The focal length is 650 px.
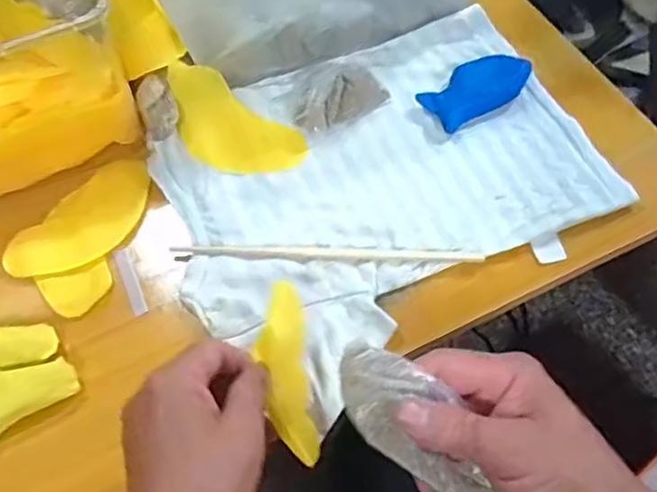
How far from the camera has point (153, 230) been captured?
0.502 m

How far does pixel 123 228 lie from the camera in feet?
1.661

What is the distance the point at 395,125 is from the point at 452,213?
4.02 inches

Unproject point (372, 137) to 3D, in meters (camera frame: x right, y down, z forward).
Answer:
(0.036, -0.088, 0.526)

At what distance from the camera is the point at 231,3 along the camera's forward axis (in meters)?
0.561

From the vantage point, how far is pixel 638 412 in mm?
886

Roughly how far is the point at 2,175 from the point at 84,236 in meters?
0.086

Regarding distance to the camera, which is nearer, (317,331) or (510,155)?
(317,331)

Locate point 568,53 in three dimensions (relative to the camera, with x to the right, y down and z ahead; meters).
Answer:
(0.210, -0.168, 0.554)

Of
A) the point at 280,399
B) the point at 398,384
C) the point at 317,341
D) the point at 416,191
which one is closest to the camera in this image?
the point at 398,384

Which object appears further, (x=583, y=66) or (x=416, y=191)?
(x=583, y=66)

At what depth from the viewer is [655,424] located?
34.24 inches

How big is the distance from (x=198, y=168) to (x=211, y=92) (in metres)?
0.066

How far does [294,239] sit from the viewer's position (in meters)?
0.482

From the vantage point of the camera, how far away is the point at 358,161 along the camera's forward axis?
20.27 inches

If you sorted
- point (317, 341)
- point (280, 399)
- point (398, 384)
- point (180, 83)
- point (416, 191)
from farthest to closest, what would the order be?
point (180, 83) → point (416, 191) → point (317, 341) → point (280, 399) → point (398, 384)

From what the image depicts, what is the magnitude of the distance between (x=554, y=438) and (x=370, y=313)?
170 mm

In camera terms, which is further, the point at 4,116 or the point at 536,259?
the point at 4,116

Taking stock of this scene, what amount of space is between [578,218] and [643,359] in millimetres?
568

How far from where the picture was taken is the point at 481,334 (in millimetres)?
947

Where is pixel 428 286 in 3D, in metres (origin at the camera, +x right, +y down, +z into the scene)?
(0.071, 0.029, 0.457)

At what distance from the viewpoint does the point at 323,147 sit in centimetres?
52.6

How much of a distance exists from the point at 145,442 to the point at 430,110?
1.130 ft
